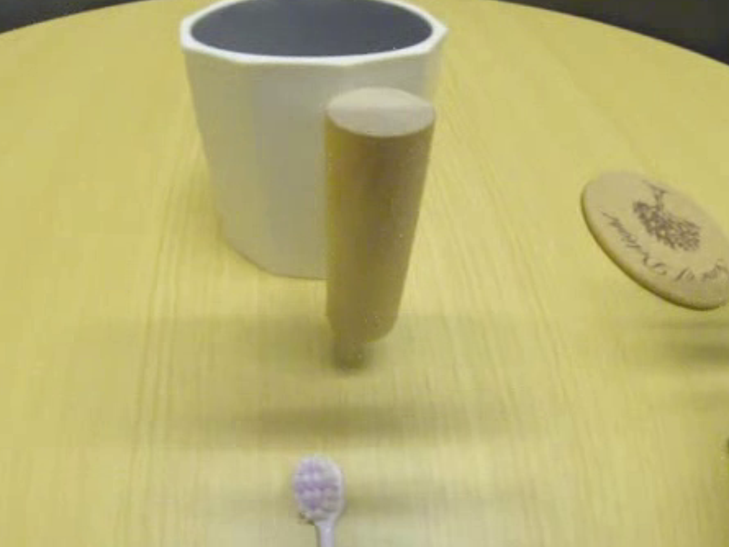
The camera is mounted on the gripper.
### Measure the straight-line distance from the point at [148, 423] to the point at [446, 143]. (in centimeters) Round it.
Approx. 22 cm.

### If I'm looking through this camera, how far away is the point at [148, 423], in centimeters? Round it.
Approx. 16 cm.

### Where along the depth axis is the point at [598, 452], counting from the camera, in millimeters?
Approx. 164 mm.

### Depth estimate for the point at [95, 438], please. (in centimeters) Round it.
Approx. 15 cm.

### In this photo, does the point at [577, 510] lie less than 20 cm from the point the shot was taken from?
Yes.

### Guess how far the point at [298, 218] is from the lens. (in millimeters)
Approx. 179 mm.

